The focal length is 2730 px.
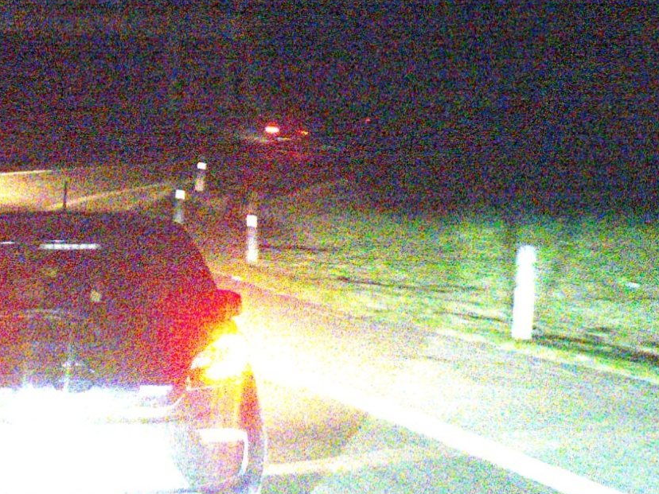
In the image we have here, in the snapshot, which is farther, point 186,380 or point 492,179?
point 492,179

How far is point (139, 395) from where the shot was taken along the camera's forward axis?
10.1m

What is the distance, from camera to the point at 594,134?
5168 centimetres

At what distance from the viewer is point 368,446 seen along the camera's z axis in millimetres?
16713

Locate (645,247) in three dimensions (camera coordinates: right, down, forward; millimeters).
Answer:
(5328, 13, 46053)

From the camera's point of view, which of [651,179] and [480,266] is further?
[651,179]

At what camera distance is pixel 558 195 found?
51.3 m

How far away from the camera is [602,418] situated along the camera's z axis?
18911 mm

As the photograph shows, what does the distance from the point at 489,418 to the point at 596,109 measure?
35.8 meters

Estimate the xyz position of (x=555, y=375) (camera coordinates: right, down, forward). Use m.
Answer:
(1.94, 1.10, 23.50)

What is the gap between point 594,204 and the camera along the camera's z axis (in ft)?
169

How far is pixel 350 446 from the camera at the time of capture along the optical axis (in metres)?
16.7

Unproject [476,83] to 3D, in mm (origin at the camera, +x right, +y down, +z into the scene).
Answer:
(2757, -3041, 51281)

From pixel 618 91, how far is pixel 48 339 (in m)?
39.7

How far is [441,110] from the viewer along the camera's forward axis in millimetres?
50697

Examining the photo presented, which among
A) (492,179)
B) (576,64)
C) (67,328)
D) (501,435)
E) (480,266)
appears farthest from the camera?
(492,179)

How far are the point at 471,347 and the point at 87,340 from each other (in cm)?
1775

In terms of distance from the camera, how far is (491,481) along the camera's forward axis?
1474 centimetres

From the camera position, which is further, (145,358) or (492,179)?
(492,179)

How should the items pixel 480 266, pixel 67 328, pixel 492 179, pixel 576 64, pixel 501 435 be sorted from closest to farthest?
1. pixel 67 328
2. pixel 501 435
3. pixel 480 266
4. pixel 576 64
5. pixel 492 179

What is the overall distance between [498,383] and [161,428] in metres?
12.9

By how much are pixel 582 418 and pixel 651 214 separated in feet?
103

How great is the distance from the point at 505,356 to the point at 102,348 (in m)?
16.5
